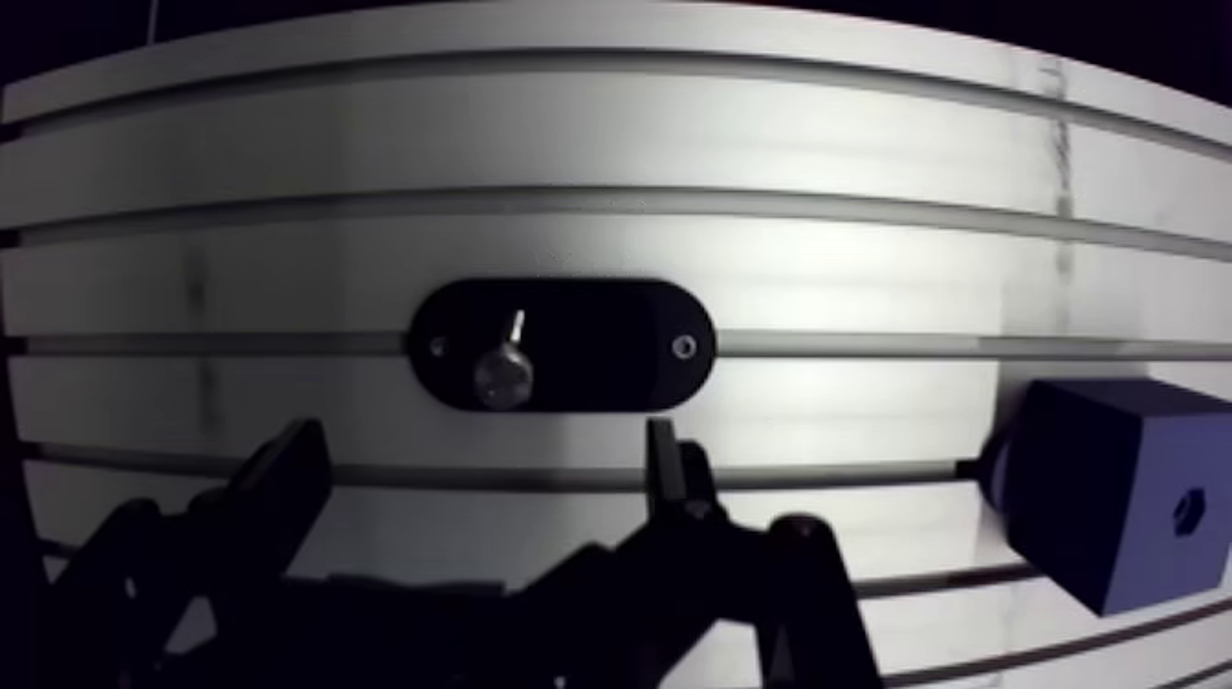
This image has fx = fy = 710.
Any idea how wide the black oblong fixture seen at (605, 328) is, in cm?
4.4 centimeters
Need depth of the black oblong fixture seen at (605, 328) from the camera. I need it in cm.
23.2 centimeters
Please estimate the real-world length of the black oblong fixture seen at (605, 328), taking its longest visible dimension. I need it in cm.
10.5 centimeters
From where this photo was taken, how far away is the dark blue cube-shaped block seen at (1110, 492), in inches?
7.7 inches
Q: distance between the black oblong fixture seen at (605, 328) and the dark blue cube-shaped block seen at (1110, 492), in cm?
18.7 centimeters
